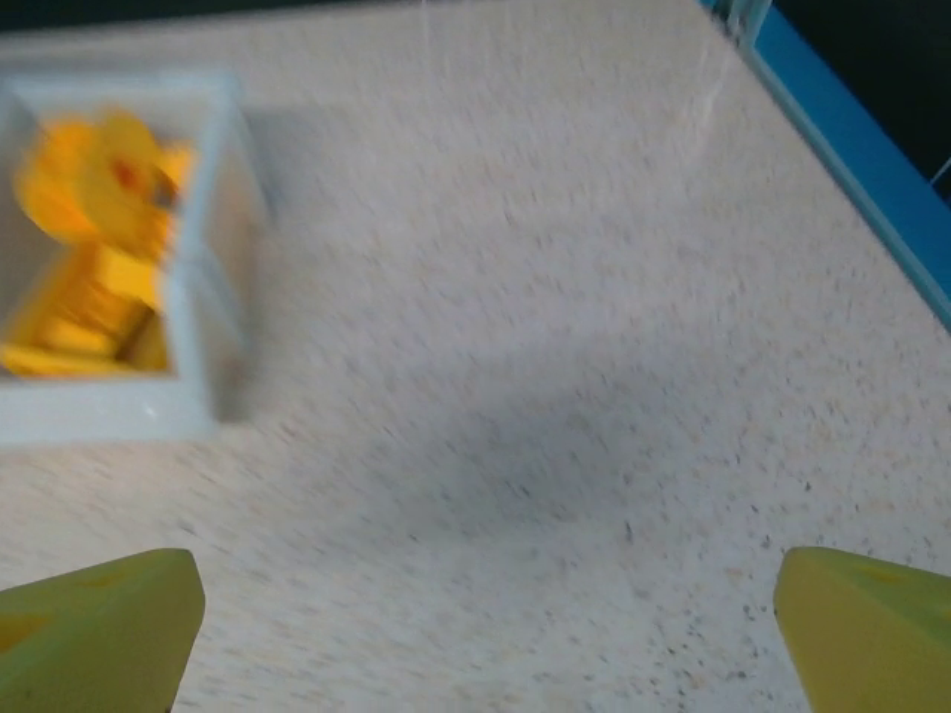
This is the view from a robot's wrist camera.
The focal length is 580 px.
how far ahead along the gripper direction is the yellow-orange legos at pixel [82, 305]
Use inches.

7.7 inches more.

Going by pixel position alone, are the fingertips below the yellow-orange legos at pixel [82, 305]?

Yes.

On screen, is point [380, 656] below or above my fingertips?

In the picture, point [380, 656] is below the fingertips.

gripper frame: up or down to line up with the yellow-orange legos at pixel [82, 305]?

Move down.

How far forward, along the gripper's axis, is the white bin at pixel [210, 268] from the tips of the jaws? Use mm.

167 millimetres or so.

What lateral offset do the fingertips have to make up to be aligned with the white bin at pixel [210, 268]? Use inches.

Looks like 4.5 inches left.

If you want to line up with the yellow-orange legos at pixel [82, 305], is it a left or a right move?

I'd say left.

